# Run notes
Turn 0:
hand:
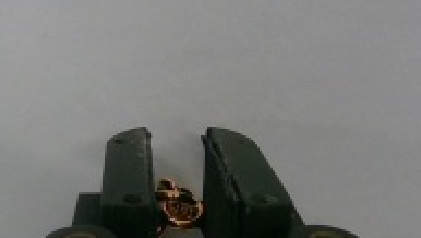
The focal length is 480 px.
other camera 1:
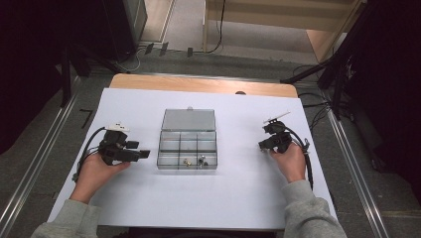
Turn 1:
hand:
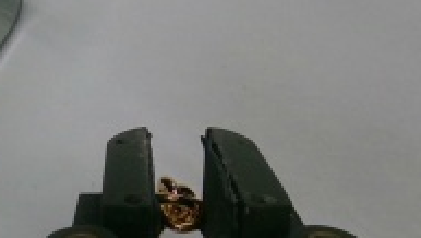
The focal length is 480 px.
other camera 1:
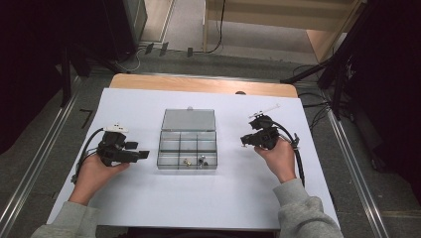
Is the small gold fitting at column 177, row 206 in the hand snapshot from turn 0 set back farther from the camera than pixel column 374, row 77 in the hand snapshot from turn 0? no
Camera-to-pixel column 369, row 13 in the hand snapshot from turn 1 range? 172 mm
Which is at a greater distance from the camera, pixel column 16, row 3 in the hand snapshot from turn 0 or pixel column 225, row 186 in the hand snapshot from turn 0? pixel column 16, row 3 in the hand snapshot from turn 0
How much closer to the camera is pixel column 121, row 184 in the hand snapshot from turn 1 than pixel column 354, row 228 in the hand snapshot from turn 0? 34 mm
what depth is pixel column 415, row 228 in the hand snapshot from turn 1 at 151 mm
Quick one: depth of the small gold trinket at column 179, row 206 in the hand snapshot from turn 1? 94 mm
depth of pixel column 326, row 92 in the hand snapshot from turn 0 117 mm
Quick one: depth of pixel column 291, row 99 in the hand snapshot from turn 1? 164 mm
